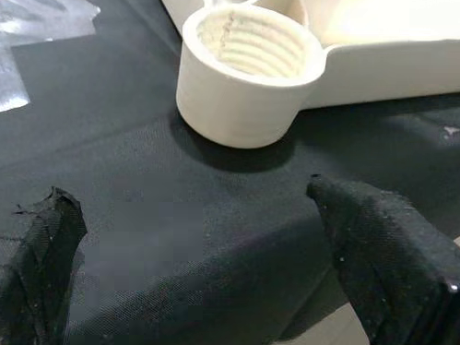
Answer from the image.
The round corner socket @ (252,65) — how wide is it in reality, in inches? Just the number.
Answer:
2.2
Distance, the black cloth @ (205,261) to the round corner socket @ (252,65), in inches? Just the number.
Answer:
3.8
